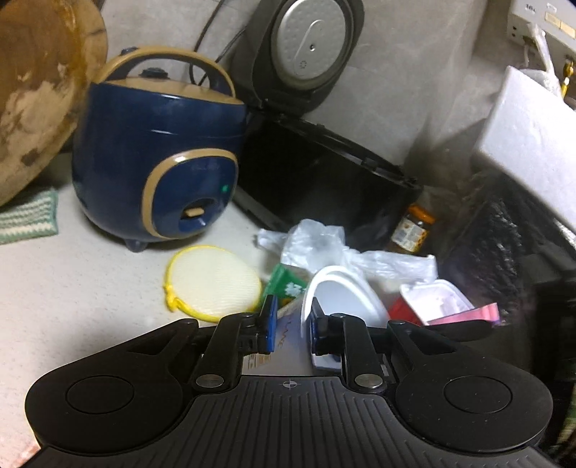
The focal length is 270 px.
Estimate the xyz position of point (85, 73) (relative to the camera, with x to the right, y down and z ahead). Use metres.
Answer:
(-0.255, -0.204, 0.215)

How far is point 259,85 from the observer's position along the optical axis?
415mm

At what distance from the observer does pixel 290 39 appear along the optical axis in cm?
38.5

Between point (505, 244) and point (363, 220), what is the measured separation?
266 millimetres

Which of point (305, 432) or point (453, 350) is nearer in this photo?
point (305, 432)

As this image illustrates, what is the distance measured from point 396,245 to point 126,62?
543mm

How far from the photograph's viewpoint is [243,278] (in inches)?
11.91

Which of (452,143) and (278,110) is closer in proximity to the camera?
(278,110)

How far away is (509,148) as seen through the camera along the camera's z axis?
0.297m

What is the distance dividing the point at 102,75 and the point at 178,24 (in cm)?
23.2

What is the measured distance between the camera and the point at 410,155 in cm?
55.2

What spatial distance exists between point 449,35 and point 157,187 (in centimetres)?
67.9

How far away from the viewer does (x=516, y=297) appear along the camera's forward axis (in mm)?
344

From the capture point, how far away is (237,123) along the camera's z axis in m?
0.275

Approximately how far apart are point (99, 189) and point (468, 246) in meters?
0.532

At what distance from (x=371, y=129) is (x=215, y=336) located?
2.035 ft

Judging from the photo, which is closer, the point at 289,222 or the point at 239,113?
the point at 239,113

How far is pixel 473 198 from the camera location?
0.398 metres

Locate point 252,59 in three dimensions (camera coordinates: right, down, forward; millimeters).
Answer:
(-62, -292, 373)

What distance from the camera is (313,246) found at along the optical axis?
0.307 metres

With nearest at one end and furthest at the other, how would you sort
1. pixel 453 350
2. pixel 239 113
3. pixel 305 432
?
pixel 305 432, pixel 453 350, pixel 239 113

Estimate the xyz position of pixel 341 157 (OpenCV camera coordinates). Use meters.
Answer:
(0.065, -0.100, 0.325)

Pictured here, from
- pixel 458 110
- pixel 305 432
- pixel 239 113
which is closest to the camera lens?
pixel 305 432
